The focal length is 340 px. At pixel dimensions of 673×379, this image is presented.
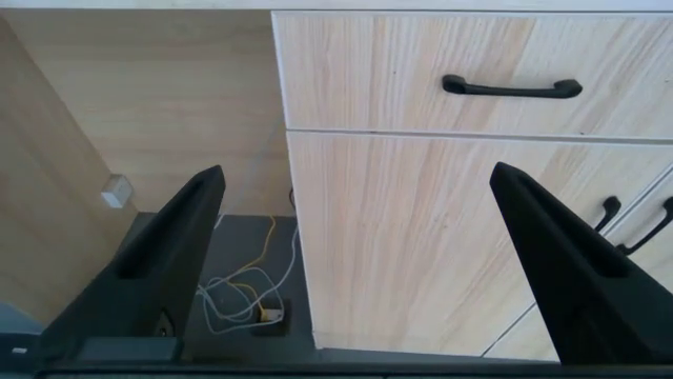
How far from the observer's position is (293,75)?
13.32 inches

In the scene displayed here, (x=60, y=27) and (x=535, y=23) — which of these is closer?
(x=535, y=23)

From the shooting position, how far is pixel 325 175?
445 mm

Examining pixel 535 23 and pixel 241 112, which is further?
pixel 241 112

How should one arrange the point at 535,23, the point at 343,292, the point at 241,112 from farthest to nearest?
the point at 241,112
the point at 343,292
the point at 535,23

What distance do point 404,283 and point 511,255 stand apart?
0.204 metres

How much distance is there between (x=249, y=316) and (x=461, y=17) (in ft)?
3.461

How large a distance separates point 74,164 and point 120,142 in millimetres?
148

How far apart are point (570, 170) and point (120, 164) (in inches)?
49.02

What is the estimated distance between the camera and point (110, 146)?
3.559ft

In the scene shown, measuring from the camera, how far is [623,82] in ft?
1.129

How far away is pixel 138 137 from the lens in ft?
3.457

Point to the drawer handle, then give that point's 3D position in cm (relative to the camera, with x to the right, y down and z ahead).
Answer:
(513, 92), at (17.2, -9.7, 33.5)

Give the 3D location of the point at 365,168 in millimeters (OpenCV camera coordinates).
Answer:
(36, -28, 434)

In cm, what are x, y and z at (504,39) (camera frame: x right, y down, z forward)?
(15.2, -13.8, 31.1)

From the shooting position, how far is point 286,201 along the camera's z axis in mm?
1270

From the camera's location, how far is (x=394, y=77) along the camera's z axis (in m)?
0.339

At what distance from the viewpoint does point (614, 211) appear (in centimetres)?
48.5
